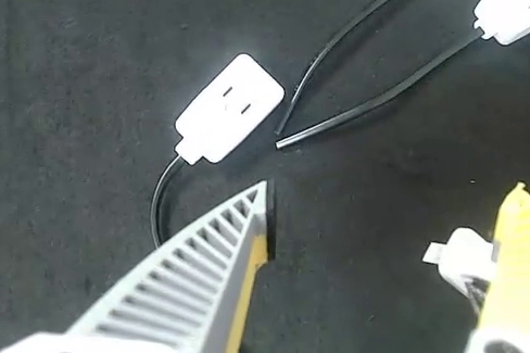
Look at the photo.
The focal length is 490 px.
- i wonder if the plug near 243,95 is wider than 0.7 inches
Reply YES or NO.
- YES.
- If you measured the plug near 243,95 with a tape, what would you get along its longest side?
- Approx. 2.2 inches.
